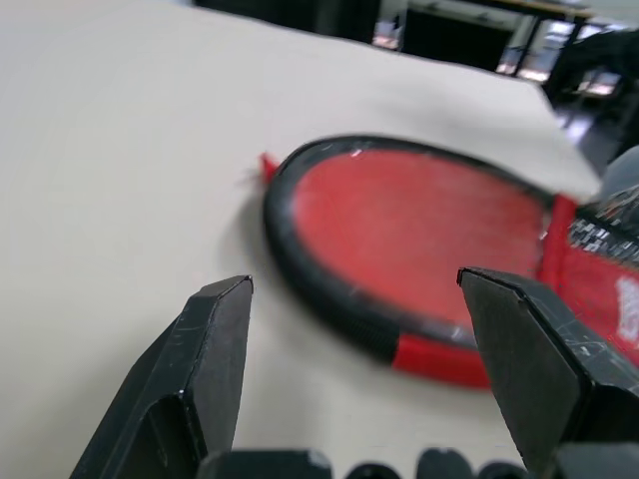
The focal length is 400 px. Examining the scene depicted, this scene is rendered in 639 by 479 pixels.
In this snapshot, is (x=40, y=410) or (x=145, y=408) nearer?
(x=145, y=408)

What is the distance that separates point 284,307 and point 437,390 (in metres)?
0.07

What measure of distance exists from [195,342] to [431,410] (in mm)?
103

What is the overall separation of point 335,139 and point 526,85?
1.379ft

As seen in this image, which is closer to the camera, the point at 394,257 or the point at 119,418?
the point at 119,418

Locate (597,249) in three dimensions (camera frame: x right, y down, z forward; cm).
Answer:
(14.4, 0.3, 20.4)

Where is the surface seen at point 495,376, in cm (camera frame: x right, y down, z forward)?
(3.9, 2.9, 8.7)

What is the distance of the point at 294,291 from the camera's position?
0.17 meters

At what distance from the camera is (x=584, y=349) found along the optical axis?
0.211 ft

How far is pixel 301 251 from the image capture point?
0.571ft

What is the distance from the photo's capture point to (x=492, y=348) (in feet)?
0.29

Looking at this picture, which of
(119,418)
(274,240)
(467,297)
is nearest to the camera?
(119,418)

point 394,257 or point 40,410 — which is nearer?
point 40,410

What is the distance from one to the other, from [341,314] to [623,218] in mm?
175

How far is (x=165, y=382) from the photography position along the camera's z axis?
0.202ft

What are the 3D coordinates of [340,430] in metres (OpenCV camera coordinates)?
(0.007, 0.061, 0.129)

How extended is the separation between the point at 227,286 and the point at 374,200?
147 mm

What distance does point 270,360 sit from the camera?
14.4 centimetres

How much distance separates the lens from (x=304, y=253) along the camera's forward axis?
174mm

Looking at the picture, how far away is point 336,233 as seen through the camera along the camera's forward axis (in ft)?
0.62

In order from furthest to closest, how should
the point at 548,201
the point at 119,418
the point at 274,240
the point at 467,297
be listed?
the point at 548,201, the point at 274,240, the point at 467,297, the point at 119,418

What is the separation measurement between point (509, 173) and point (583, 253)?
0.10 metres

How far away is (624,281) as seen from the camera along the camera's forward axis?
187 mm
